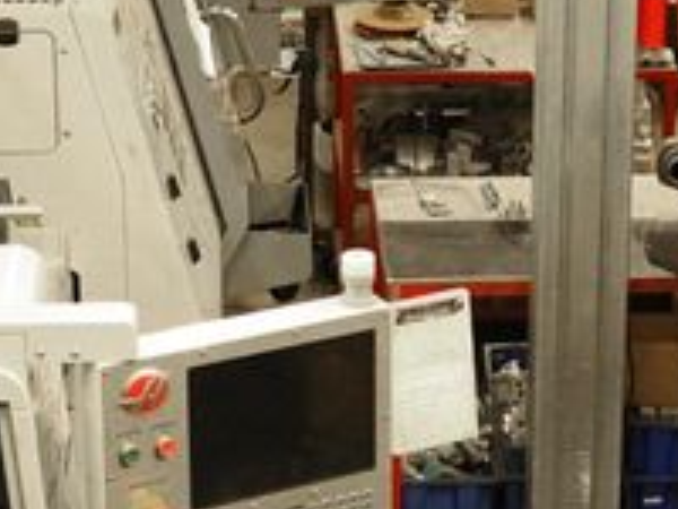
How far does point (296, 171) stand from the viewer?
315 inches

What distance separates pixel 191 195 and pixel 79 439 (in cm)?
202

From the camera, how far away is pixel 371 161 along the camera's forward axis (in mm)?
7461

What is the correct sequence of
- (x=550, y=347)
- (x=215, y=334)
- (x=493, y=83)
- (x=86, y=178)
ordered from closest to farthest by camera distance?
(x=215, y=334)
(x=86, y=178)
(x=550, y=347)
(x=493, y=83)

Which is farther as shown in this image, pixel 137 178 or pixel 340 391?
pixel 137 178

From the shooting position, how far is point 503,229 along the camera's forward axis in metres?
5.67

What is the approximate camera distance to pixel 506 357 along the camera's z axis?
18.8ft

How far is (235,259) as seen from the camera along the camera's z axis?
219 inches

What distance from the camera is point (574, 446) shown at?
5.14m

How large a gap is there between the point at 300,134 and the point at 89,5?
363 centimetres

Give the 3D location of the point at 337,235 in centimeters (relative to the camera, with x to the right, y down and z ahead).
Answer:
(0, -6, 750)

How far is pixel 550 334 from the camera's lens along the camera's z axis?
16.6 ft

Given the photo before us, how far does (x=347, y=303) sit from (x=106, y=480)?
401mm

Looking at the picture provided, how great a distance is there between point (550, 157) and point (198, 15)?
35.5 inches

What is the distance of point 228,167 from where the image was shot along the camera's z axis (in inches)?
211

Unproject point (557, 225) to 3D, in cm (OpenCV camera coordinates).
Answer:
(43, -6, 497)

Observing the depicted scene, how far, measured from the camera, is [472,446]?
5.63 meters

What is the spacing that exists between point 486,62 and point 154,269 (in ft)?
9.40

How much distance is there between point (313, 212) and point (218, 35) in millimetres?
1982

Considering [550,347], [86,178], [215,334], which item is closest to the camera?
[215,334]

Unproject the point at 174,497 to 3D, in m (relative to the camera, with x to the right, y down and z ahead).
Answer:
(-0.21, 0.31, 3.26)
